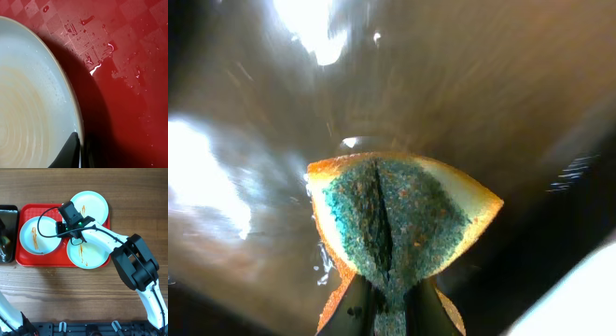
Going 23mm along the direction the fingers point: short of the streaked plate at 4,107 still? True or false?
true

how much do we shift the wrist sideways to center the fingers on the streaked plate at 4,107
left: 65mm

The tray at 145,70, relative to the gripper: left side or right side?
right

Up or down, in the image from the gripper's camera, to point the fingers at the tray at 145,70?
up

